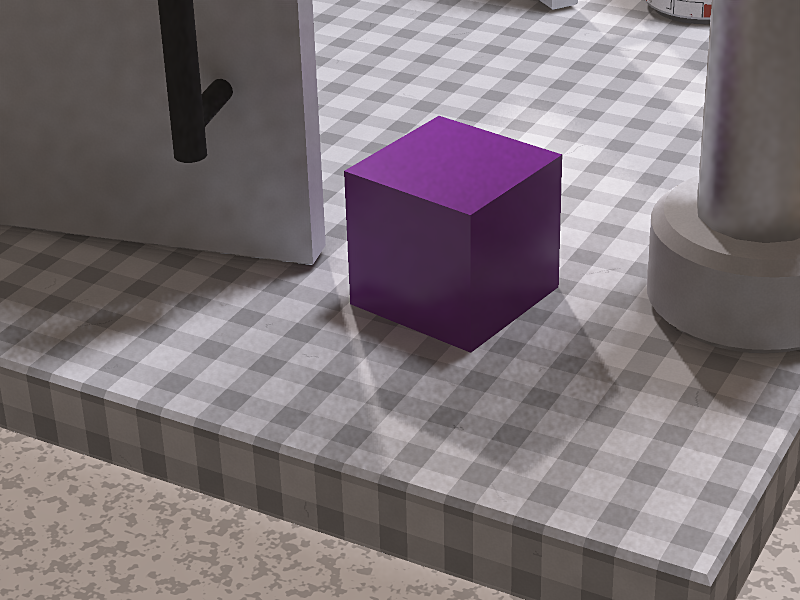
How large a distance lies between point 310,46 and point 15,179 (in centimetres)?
12.8

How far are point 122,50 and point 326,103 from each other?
15.6 centimetres

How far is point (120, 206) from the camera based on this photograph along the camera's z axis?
0.617 meters

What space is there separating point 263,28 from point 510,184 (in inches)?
3.79

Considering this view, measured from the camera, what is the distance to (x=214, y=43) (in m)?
0.571

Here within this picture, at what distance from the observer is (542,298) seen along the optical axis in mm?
587

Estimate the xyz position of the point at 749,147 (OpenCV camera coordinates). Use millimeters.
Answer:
(108, -47, 532)

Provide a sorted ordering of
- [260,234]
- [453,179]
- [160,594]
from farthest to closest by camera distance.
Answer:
[160,594] → [260,234] → [453,179]

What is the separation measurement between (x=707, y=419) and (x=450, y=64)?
0.279 metres

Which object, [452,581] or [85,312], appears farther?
[452,581]

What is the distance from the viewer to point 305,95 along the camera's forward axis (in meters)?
0.574

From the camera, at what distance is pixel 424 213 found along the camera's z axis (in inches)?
21.50

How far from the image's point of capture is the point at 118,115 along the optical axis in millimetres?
597

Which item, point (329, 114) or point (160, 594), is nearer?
point (329, 114)

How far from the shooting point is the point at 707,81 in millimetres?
540

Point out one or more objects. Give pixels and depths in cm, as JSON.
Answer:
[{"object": "cube", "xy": [453, 231], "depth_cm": 54.1}]

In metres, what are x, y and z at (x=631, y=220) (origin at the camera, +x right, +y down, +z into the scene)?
(0.085, -0.029, 0.633)

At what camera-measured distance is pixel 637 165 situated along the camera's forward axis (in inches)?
26.39
